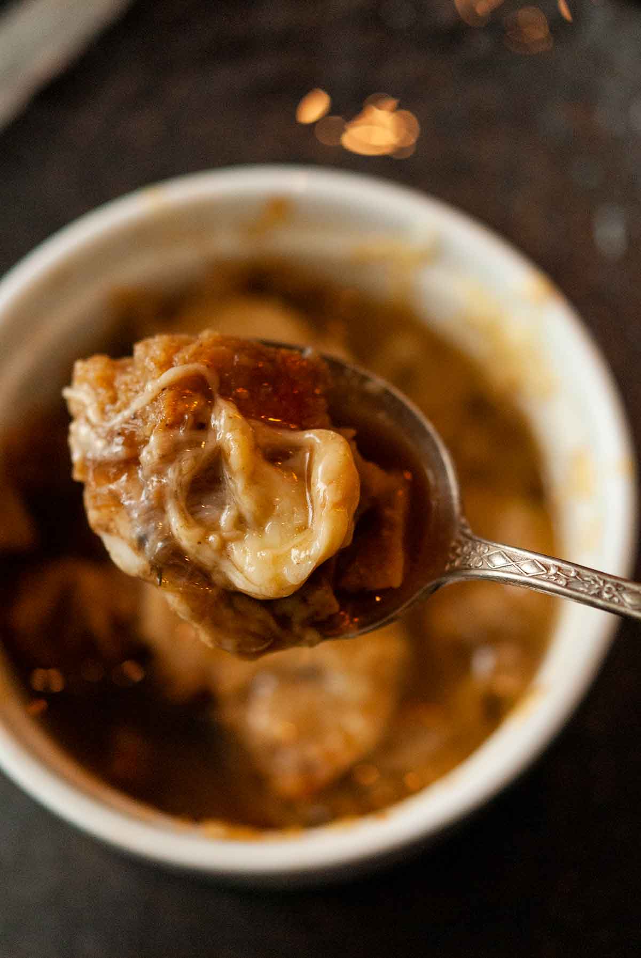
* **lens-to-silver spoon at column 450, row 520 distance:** 20.4 cm
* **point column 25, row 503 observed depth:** 24.6 cm
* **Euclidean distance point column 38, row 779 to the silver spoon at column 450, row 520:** 7.2 cm
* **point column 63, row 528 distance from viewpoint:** 25.3 cm
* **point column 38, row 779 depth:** 20.9 cm
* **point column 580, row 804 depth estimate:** 24.2 cm
